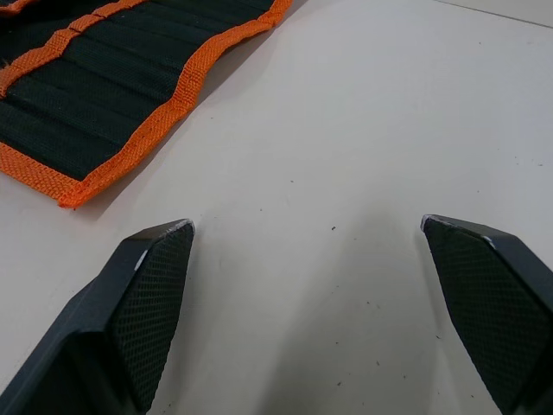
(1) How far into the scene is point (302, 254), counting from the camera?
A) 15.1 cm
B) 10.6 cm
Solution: B)
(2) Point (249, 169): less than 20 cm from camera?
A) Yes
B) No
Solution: A)
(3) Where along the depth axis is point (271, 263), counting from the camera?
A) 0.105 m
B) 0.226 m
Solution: A)
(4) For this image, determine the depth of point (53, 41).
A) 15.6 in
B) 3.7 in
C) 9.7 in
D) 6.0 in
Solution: D)
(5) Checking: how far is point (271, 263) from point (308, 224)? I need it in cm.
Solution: 1.8 cm.
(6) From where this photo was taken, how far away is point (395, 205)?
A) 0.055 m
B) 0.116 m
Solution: B)
